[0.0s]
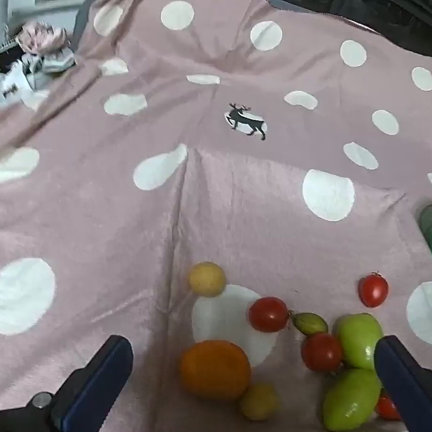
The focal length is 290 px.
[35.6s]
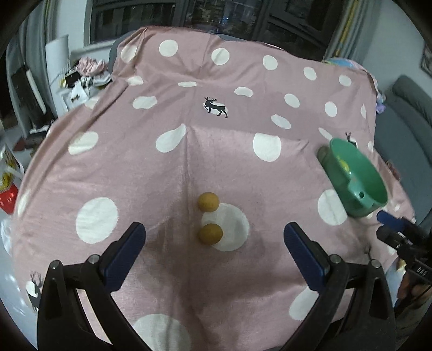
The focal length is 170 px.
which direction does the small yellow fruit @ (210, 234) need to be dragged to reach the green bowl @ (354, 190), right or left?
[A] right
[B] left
[A] right
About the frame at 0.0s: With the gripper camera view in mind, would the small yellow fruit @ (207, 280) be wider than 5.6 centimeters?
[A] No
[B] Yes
[A] No
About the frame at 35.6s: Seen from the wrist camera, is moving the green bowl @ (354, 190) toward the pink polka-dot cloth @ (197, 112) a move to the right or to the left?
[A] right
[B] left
[B] left
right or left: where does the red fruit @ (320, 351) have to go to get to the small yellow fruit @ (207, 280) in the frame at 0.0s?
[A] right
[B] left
[B] left
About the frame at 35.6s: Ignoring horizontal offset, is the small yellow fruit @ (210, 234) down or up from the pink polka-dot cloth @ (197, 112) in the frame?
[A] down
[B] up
[A] down
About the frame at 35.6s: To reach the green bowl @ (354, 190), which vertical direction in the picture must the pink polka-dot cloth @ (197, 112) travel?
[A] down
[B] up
[A] down
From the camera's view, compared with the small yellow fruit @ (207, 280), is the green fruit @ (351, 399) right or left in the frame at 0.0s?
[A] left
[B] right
[B] right
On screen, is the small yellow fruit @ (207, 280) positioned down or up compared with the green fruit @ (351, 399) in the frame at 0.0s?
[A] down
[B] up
[B] up
